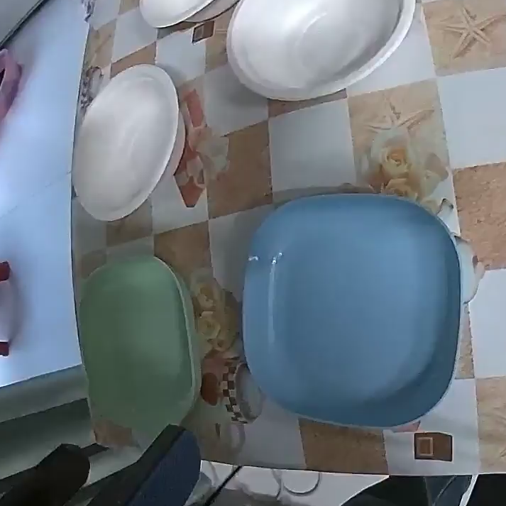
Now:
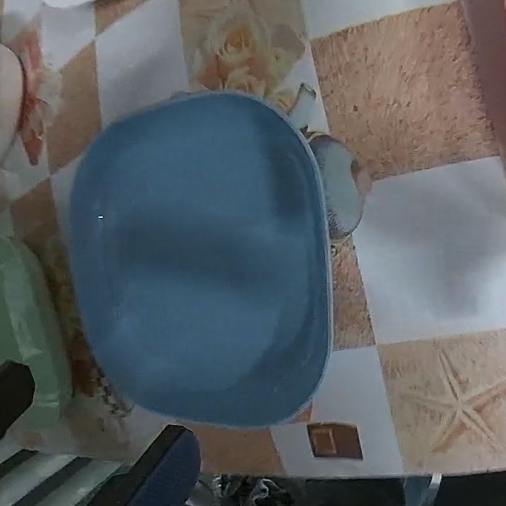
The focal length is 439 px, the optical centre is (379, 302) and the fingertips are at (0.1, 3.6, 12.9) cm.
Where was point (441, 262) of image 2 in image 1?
out of view
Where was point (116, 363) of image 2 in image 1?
[268, 375]
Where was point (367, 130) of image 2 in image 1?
[485, 237]
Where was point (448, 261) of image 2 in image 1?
out of view
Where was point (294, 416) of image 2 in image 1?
[406, 426]
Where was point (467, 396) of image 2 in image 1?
out of view
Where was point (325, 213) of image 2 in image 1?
[456, 288]
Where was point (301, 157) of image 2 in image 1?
[448, 251]
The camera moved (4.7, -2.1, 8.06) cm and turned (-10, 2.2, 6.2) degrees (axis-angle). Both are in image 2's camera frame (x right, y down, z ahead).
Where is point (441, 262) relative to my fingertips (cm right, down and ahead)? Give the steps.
Same point in image 1: out of view, so can't triangulate
Depth ≈ 14.9 cm
Right of the camera = (x - centre x) · depth / focal length = (441 - 379) · 14.9 / 439 = 2.1 cm
Down from the camera = (y - centre y) · depth / focal length = (262 - 302) · 14.9 / 439 = -1.4 cm
From the fingertips = (right, down, depth) - fingertips = (2.1, -1.4, 14.9) - (0.1, 3.6, 12.9) = (2.0, -5.0, 2.0) cm
Between the fingers? no
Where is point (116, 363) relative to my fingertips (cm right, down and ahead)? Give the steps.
Same point in image 1: (268, 375)
Lens distortion: too large to triangulate
Depth ≈ 19.1 cm
Right of the camera ≈ -13.3 cm
Down from the camera ≈ 3.1 cm
From the fingertips = (right, down, depth) - fingertips = (-13.3, 3.1, 19.1) - (0.1, 3.6, 12.9) = (-13.4, -0.5, 6.2) cm
Between the fingers? no
